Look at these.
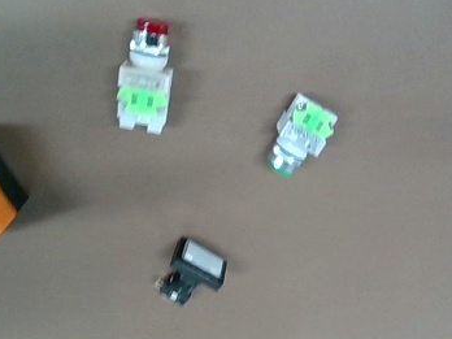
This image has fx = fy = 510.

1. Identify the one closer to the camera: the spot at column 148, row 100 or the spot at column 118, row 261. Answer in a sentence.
I'd say the spot at column 148, row 100.
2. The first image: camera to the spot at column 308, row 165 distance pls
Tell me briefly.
About 442 millimetres from the camera.
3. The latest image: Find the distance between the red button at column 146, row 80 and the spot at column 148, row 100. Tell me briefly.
About 16 millimetres, straight-line.
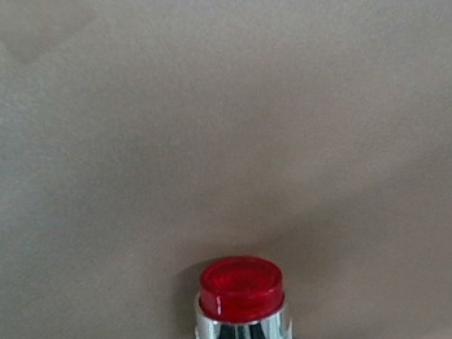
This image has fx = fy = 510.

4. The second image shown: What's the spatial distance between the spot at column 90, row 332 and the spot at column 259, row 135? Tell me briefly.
Roughly 81 millimetres.
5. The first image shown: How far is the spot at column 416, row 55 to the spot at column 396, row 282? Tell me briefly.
Looks like 226 millimetres.
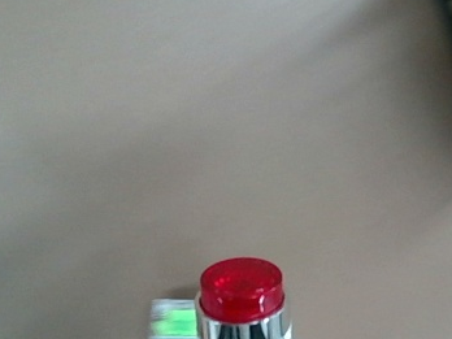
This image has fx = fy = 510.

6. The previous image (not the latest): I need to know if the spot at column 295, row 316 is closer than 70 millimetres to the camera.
no
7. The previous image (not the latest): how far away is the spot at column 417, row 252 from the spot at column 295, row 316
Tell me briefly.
Around 44 millimetres.
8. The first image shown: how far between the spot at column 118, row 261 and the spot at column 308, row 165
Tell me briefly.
Around 197 millimetres.
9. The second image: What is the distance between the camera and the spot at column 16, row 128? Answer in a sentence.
It's about 139 millimetres away.
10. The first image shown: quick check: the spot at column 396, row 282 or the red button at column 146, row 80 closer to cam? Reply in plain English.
The red button at column 146, row 80, by the look of it.
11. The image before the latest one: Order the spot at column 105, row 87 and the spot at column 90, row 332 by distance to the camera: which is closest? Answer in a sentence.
The spot at column 105, row 87 sits closer.
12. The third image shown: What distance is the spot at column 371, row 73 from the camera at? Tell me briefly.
About 367 millimetres from the camera.
